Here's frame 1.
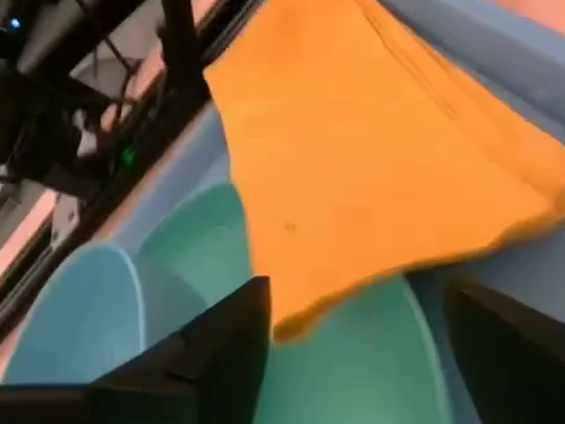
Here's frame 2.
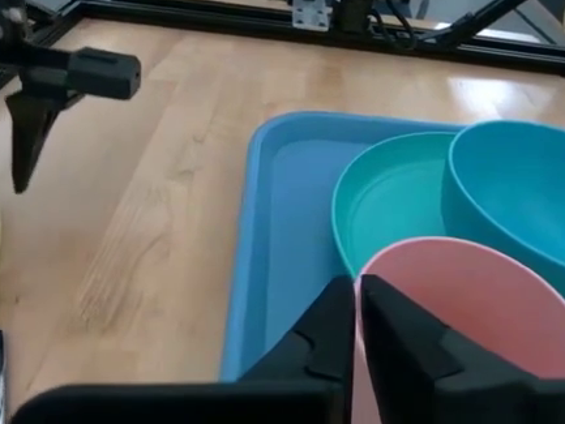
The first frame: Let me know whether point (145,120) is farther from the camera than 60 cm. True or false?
False
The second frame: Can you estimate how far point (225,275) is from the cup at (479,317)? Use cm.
~16.7 cm
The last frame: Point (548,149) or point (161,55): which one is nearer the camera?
Point (548,149)
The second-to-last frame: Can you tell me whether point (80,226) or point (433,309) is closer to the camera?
Point (433,309)
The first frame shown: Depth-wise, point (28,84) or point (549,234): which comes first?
Point (549,234)
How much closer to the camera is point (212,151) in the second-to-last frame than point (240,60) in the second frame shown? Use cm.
21.3 cm
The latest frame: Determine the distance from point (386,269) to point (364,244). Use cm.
~14.2 cm
